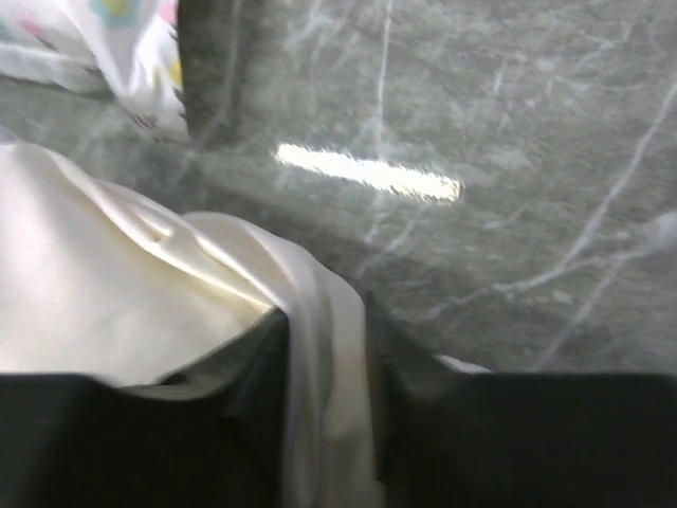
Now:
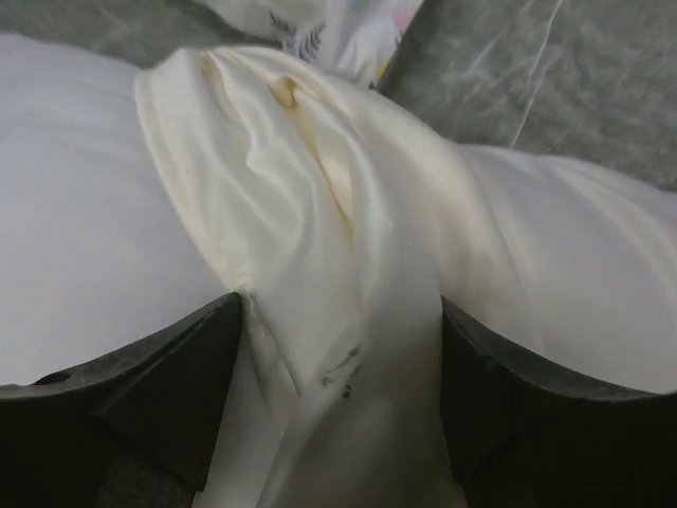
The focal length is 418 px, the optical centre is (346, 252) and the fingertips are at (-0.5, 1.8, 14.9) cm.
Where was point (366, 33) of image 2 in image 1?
[146, 43]
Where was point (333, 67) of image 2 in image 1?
[128, 93]
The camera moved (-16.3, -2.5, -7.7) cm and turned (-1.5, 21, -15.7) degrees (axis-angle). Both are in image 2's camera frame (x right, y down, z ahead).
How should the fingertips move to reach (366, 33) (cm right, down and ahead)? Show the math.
Match in image 1: (146, 43)
Lens distortion: small
Corrected for the turn = (146, 43) rotated by (1.5, -21, 15.7) degrees = (-2, -115)
Parallax in x = -2 - 366 = -368 px
Pixels from centre = -2 - 346 = -348 px
Depth = (focal length * move right - pixels from centre * move ahead) / parallax = (418 * (-16.3) - (-348) * (-7.7)) / (-368) = (-6813.4 - 2679.6) / (-368) = -9493 / (-368) = 25.8 cm
Right of the camera = (x - centre x) * depth / focal length = (366 - 346) * 25.8 / 418 = 1.2 cm
Down from the camera = (y - centre y) * depth / focal length = (33 - 252) * 25.8 / 418 = -13.5 cm
Offset = (right, down, depth) - fingertips = (1.2, -13.5, 25.8) - (-0.5, 1.8, 14.9) = (1.7, -15.3, 10.9) cm
If I closed now, would that point be between the fingertips? no
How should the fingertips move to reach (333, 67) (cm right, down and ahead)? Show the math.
Match in image 1: (128, 93)
Lens distortion: small
Corrected for the turn = (128, 93) rotated by (1.5, -21, 15.7) degrees = (-50, -66)
Parallax in x = -50 - 333 = -383 px
Pixels from centre = -50 - 346 = -396 px
Depth = (focal length * move right - pixels from centre * move ahead) / parallax = (418 * (-16.3) - (-396) * (-7.7)) / (-383) = (-6813.4 - 3049.2) / (-383) = -9862.6 / (-383) = 25.8 cm
Right of the camera = (x - centre x) * depth / focal length = (333 - 346) * 25.8 / 418 = -0.8 cm
Down from the camera = (y - centre y) * depth / focal length = (67 - 252) * 25.8 / 418 = -11.4 cm
Offset = (right, down, depth) - fingertips = (-0.8, -11.4, 25.8) - (-0.5, 1.8, 14.9) = (-0.3, -13.2, 10.9) cm
If I closed now, would that point be between the fingertips? no
